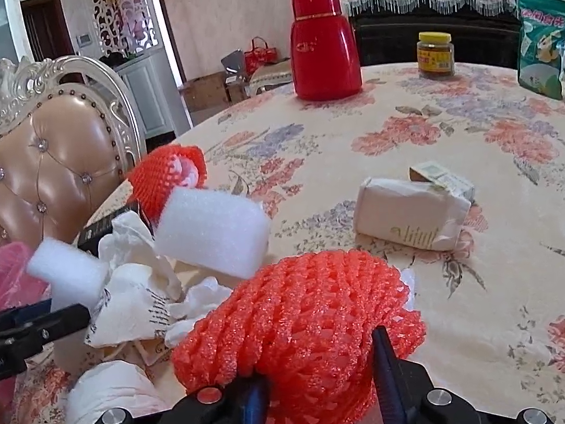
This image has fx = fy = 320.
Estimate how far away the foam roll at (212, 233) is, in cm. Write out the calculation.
Actual size ≈ 5.3 cm
Opposite edges: (203, 267), (225, 193)
Apparent size = √((225 − 203)² + (267 − 193)²) = 77 px
Depth = focal length × actual size ÷ apparent size = 320 × 5.3 ÷ 77 = 22.0 cm
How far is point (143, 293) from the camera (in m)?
0.20
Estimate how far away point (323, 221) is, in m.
0.30
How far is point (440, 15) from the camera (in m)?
1.72
